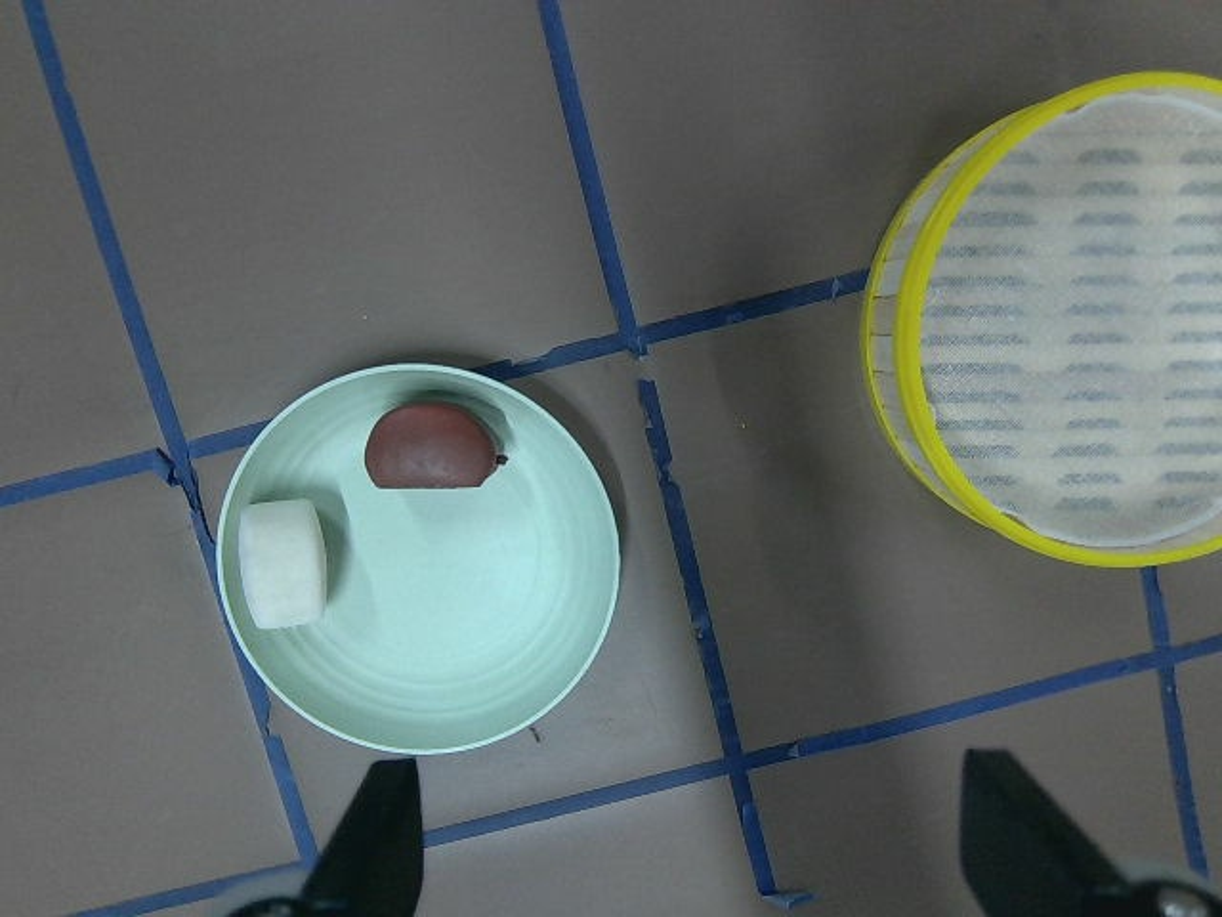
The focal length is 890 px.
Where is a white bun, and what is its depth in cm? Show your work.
Pixel: (285, 562)
Edge pixels: (277, 500), (288, 628)
Size in the image = sqrt((288 - 277)**2 + (628 - 500)**2) = 128 px
Physical size ~ 6.3 cm
Distance from the camera = focal length * physical size / size in the image = 890 * 6.3 / 128 = 43.8 cm
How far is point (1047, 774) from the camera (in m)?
0.49
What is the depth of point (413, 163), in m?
0.44
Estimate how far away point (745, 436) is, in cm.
46.1
